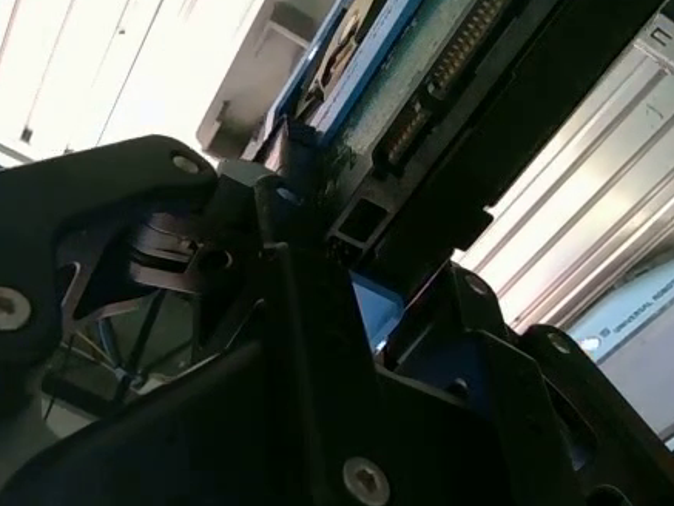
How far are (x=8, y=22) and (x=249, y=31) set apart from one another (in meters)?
0.202

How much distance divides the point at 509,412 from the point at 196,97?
480 millimetres

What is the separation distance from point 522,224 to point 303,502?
1.831ft

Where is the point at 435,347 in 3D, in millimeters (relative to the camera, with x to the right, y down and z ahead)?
(19, 18, 121)

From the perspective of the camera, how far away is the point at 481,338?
0.356 ft

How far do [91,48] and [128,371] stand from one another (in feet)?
3.440

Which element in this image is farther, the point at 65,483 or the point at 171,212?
the point at 171,212

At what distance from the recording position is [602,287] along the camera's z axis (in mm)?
632

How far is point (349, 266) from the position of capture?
12.6 centimetres

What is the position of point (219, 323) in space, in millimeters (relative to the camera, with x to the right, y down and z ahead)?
(-21, 12, 110)

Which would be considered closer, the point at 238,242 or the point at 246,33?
the point at 238,242

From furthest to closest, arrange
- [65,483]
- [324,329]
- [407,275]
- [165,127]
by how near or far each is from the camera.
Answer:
[165,127], [407,275], [324,329], [65,483]

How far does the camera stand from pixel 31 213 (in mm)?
84

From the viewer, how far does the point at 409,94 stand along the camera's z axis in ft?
0.370

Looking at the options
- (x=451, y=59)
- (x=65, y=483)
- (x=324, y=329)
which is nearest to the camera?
(x=65, y=483)

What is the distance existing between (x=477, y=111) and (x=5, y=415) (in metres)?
0.087

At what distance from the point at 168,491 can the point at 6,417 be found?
0.022m

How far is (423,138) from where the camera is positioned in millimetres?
114

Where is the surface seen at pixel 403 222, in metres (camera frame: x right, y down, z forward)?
(0.013, -0.006, 0.121)

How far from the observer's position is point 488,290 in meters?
0.133

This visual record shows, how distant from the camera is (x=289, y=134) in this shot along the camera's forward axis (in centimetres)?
15.3

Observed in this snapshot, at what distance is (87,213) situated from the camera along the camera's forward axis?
89 mm
